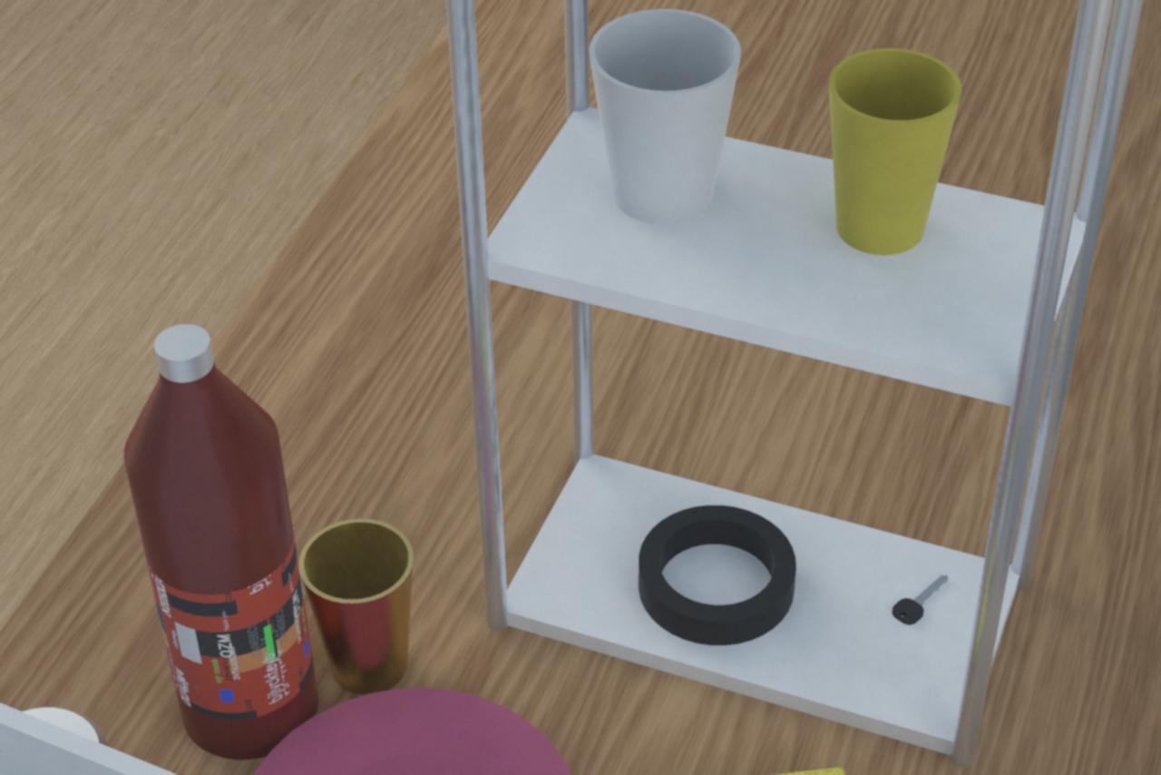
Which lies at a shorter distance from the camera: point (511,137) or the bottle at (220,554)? That's the bottle at (220,554).
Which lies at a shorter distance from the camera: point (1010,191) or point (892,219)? That's point (892,219).
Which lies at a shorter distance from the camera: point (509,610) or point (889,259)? That's point (889,259).
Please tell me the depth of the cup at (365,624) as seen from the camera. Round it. 1.3 m, roughly.
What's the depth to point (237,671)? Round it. About 1.3 m.
